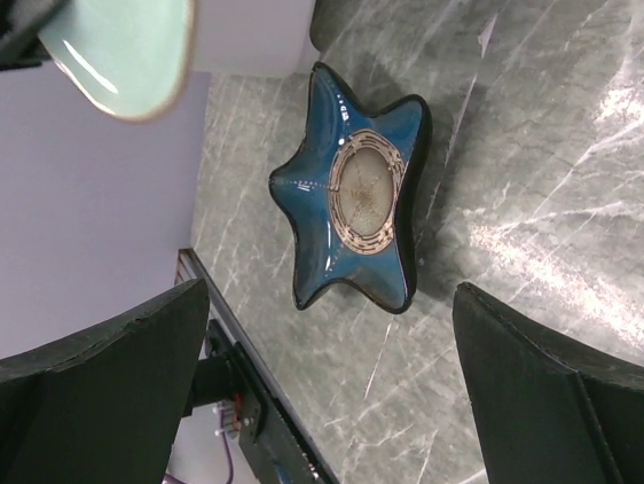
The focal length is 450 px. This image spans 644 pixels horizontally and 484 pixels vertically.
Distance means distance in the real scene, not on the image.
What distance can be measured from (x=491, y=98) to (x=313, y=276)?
0.21 metres

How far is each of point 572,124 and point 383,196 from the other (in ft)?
0.51

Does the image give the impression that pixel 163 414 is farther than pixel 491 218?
No

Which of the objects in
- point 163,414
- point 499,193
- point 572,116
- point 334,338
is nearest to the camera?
point 163,414

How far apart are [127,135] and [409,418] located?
602 mm

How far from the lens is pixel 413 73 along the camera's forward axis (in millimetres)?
341

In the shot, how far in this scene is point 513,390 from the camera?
0.09m

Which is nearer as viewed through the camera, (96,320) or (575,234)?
(575,234)

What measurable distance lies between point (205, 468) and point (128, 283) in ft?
1.16

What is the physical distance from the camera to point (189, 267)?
0.82 meters

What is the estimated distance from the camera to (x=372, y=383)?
398 mm

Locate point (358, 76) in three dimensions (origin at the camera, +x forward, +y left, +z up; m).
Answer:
(0.397, -0.032, 0.147)

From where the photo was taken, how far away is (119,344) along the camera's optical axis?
0.10 m

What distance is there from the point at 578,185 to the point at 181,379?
0.731 feet

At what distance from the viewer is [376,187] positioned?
1.213 feet

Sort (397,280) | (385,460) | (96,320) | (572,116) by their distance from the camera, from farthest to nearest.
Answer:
(96,320) → (385,460) → (397,280) → (572,116)

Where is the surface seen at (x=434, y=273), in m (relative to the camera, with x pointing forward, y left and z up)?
(0.331, -0.084, -0.023)

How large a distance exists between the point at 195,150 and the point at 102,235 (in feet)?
0.70

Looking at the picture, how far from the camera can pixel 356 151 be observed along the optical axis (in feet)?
1.27

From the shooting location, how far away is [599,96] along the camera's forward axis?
0.746 ft

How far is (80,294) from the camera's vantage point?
2.646 ft

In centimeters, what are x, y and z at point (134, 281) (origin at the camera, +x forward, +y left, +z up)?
(84.5, 34.4, -7.3)

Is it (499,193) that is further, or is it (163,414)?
(499,193)
